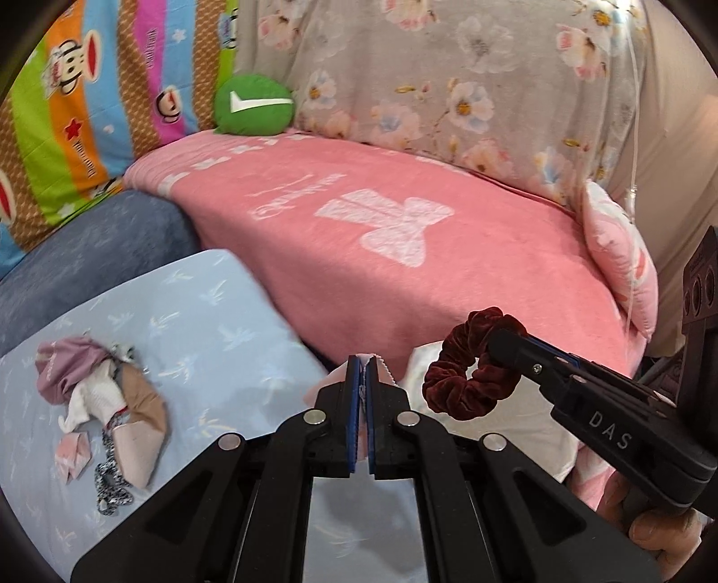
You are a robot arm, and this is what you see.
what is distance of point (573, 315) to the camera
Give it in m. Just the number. 0.385
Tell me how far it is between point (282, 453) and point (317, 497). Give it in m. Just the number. 0.204
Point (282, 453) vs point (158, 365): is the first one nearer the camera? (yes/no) Yes
